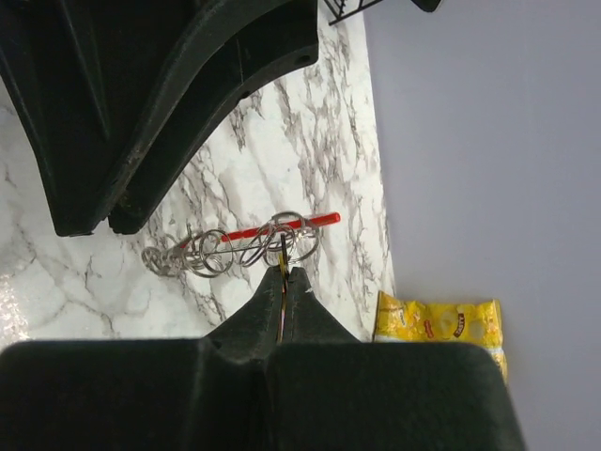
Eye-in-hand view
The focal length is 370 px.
Find the depth of point (566,137).
Point (566,137) appears at a camera distance of 49.3 centimetres.

Of the two, point (149,166) and point (79,59), which one is farther back?
Between point (149,166) and point (79,59), the more distant from the lens is point (149,166).

If I'm looking through this camera, how far away is point (335,324)?
From where the picture was taken, point (335,324) is about 9.0 centimetres away.

